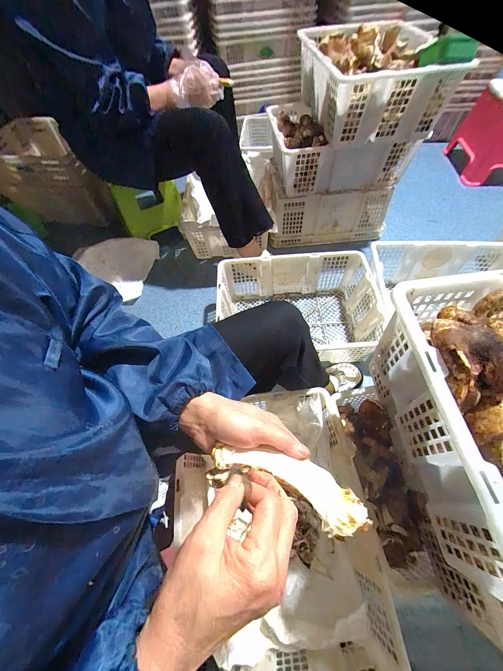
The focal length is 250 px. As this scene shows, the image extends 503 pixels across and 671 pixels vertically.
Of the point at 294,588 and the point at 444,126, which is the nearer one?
the point at 294,588

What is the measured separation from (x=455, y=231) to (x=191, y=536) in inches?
54.48

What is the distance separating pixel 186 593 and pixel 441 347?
0.31 meters

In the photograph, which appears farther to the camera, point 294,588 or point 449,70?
point 449,70

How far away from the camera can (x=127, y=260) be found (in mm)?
1030

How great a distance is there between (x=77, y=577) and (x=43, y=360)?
0.13 metres

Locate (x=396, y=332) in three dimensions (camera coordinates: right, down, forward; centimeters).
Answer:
(20.6, -0.4, 35.8)

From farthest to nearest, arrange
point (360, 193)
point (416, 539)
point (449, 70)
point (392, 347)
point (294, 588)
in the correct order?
point (360, 193), point (449, 70), point (294, 588), point (416, 539), point (392, 347)

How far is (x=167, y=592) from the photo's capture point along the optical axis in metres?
0.16

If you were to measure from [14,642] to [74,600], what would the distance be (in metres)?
0.03

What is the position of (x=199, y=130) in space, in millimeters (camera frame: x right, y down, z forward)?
(-147, -583, 717)

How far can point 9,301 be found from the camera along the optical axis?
16.8 cm

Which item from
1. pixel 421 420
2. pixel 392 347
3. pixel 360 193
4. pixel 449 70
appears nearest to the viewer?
pixel 421 420

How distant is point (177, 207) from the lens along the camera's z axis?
103.8 centimetres

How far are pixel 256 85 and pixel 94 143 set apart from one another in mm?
975

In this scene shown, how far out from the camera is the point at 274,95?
4.327 ft

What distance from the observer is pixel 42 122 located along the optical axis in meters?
1.14

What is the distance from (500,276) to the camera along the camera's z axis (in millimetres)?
323

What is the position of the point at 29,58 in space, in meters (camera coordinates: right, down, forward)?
(-0.580, -0.725, 0.659)

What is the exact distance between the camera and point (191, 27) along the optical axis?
1079mm

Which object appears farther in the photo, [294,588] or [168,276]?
[168,276]

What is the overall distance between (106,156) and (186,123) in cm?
28.6

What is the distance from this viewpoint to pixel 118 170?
84.3 centimetres
